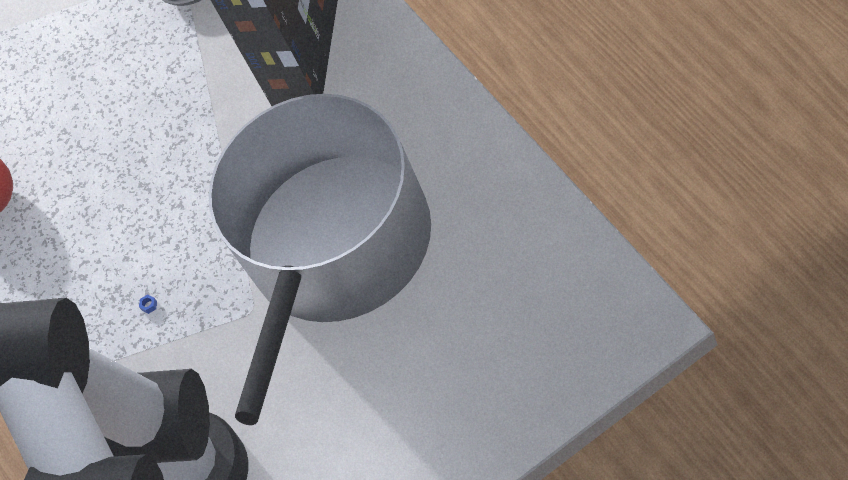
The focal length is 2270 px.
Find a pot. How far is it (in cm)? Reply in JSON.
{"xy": [315, 213], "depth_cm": 232.6}
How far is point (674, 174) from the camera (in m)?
3.043
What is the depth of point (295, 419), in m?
2.218
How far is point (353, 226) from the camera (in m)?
2.307
